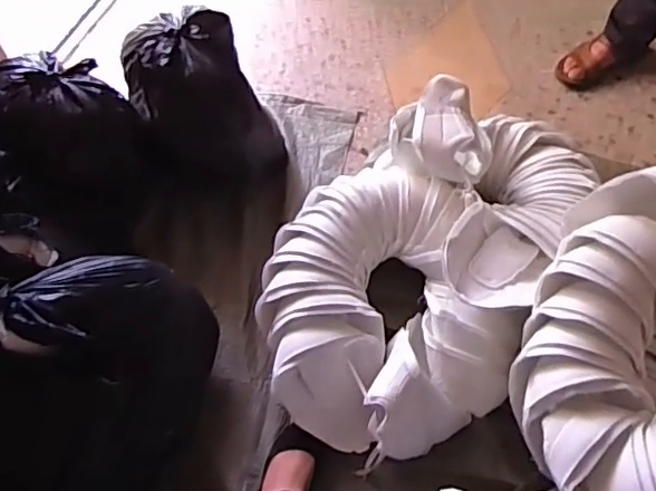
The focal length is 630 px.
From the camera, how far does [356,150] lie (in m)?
1.494

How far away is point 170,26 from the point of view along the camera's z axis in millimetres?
1310

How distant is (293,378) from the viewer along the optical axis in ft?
3.523

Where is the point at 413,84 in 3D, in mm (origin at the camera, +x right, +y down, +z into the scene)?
(219, -414, 1617)

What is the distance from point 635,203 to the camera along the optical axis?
95.1 cm

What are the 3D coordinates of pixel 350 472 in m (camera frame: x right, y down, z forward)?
(0.038, 0.378, 1.048)

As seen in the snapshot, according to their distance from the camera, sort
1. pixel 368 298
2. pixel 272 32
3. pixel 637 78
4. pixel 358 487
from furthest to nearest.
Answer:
pixel 272 32, pixel 637 78, pixel 368 298, pixel 358 487

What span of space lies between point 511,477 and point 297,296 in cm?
46.4

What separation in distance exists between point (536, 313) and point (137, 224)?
0.809 metres

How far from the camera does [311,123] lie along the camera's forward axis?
5.119 ft

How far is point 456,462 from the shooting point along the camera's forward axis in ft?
3.423

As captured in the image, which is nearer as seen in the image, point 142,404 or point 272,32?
point 142,404

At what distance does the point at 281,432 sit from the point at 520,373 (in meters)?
0.410

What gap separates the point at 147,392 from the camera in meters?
1.000

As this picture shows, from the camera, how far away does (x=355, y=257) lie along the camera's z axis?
1.138m

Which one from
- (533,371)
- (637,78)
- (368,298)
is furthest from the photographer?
(637,78)

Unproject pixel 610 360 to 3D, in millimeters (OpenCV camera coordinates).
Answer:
(411, 168, 915)

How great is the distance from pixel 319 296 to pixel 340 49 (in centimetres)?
89.5

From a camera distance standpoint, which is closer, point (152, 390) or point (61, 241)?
point (152, 390)

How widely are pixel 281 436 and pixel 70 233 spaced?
0.581 meters

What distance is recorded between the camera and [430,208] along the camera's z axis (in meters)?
1.159

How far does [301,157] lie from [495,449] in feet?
2.527

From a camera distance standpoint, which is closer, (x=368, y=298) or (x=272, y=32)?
(x=368, y=298)
